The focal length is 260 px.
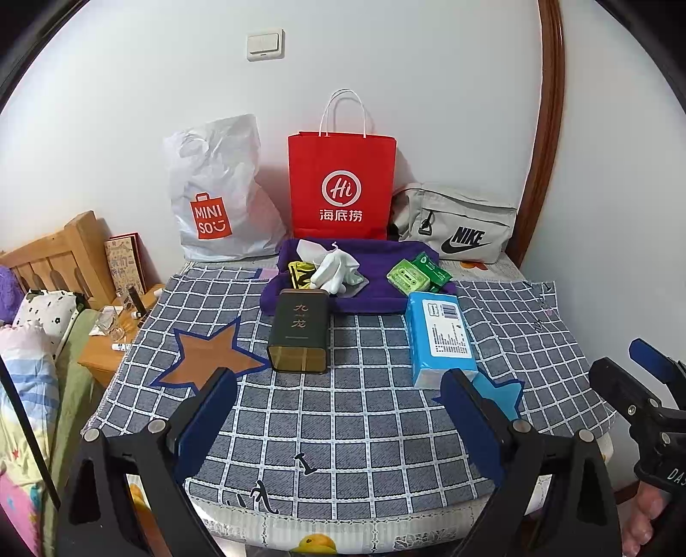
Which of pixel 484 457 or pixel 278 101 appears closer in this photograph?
pixel 484 457

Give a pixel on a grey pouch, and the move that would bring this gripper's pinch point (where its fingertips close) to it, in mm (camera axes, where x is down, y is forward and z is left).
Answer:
(457, 225), offset (-210, 447, -286)

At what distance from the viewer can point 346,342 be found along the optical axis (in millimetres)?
421

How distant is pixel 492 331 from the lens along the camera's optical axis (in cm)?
42.7

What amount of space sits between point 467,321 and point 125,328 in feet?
3.00

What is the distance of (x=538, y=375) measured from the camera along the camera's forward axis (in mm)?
361

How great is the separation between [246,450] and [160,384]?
0.577 feet

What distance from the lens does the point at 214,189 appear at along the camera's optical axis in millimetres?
438

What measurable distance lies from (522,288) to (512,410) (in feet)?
1.25

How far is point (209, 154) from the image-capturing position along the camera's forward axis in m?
0.40

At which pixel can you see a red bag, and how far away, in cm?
(341,184), 53.4 cm

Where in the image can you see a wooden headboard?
[56,257]

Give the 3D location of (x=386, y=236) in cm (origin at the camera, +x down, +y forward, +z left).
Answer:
(-14.8, 62.2, -11.5)

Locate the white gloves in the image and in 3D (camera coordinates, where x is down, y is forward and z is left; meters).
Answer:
[337,270], at (-0.046, 0.448, 0.003)

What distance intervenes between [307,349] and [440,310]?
0.721 feet

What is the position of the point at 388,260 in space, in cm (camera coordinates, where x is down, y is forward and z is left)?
(-8.8, 60.6, -11.5)

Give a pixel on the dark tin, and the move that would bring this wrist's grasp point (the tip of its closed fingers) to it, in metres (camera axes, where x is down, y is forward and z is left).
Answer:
(300,330), offset (0.010, 0.223, 0.052)

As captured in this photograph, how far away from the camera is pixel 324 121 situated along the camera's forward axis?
1.761 feet

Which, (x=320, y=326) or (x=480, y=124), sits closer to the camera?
(x=320, y=326)

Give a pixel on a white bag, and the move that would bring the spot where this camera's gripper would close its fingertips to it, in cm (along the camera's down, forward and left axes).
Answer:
[217,193], offset (-23.7, 31.3, 23.5)

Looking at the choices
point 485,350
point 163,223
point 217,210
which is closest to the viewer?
point 485,350

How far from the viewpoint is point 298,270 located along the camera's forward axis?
0.51m

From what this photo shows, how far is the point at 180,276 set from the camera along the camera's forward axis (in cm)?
51.2
